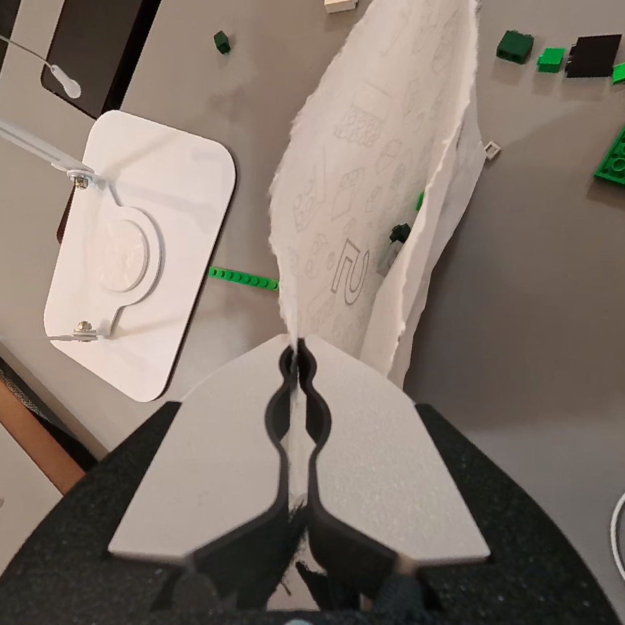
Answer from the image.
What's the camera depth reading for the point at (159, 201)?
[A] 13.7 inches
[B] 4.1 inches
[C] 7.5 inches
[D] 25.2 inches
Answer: A
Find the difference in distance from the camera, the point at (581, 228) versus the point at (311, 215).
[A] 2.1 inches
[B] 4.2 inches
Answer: B
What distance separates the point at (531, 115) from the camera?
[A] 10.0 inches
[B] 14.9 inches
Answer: A
